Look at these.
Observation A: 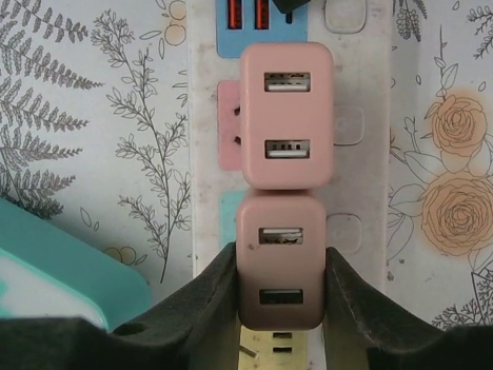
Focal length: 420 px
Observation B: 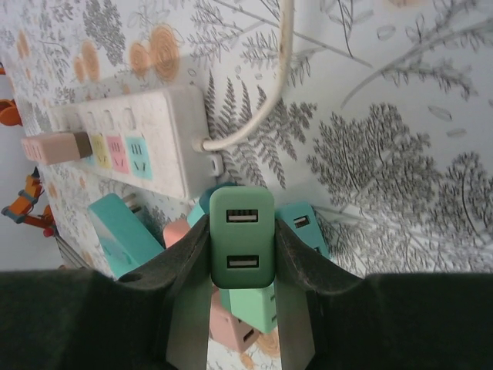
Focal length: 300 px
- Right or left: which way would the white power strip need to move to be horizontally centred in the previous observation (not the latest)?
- left
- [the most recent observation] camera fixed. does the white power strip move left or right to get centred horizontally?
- right
